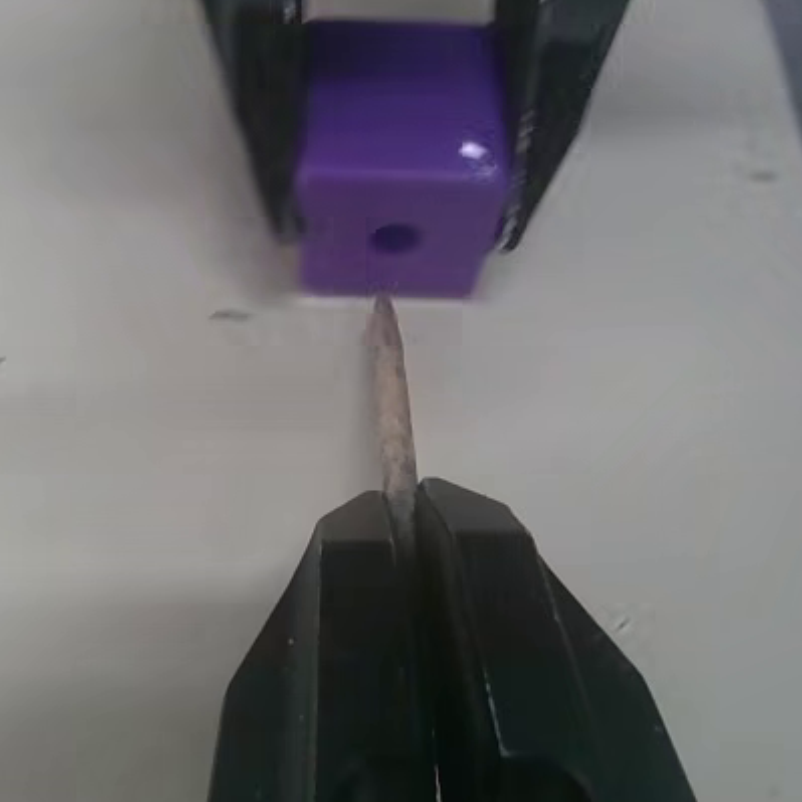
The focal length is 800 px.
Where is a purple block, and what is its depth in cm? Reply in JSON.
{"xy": [403, 165], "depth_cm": 9.9}
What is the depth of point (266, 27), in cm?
9.3
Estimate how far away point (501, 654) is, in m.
0.066
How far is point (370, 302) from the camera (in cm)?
12.3
